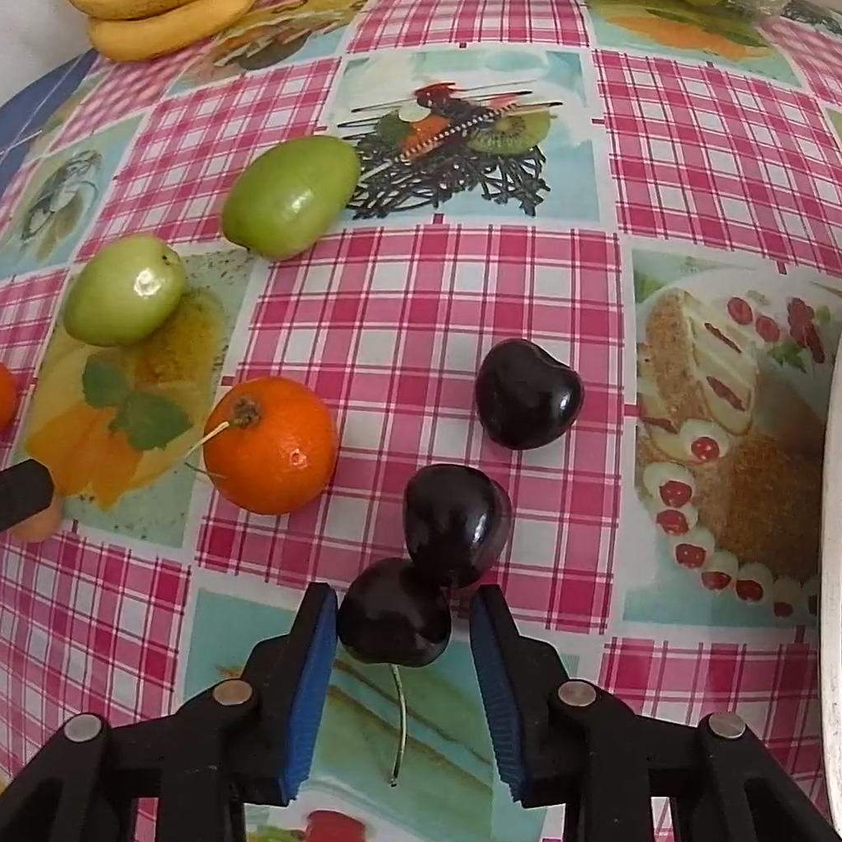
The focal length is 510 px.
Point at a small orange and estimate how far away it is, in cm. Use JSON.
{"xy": [271, 461], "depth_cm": 12.1}
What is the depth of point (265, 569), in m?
0.144
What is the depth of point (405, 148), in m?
0.174
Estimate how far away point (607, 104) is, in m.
0.159
